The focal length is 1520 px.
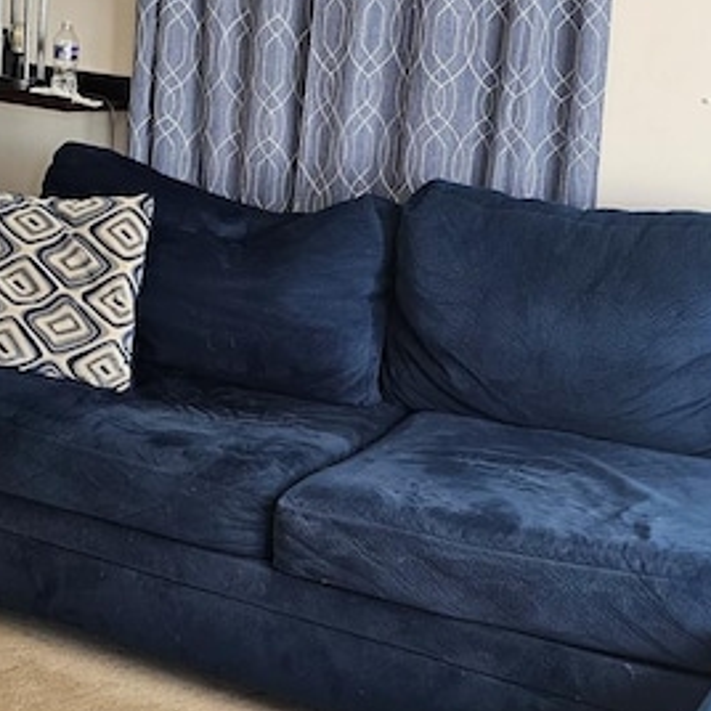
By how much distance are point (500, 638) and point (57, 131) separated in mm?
2044

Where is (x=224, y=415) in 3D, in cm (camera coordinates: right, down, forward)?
(-26, 12, 304)

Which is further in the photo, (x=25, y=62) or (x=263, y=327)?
(x=25, y=62)

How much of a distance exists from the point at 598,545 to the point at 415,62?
136 cm

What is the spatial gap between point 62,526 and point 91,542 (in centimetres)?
7

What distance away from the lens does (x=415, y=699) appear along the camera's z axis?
104 inches

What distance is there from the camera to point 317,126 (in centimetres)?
355

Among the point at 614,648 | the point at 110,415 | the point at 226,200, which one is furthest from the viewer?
the point at 226,200

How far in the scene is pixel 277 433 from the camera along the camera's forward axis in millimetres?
2945

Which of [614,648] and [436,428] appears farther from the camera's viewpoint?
[436,428]

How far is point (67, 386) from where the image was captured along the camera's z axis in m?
3.10

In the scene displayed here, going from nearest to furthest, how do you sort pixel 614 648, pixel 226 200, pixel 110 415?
pixel 614 648 → pixel 110 415 → pixel 226 200

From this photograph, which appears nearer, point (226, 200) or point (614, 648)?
point (614, 648)

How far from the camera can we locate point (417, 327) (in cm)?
323

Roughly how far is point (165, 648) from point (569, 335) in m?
1.01

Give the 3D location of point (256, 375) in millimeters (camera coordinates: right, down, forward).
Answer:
(-215, 43, 3257)

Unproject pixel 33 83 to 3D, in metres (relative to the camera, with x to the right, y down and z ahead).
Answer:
(-0.84, -0.70, 3.91)

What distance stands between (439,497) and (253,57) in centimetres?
139

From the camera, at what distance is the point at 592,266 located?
10.1ft

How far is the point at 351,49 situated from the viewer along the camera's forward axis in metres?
3.47

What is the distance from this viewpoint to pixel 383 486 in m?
2.68

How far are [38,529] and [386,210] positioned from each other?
1.03 m

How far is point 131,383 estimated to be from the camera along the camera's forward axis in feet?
10.5
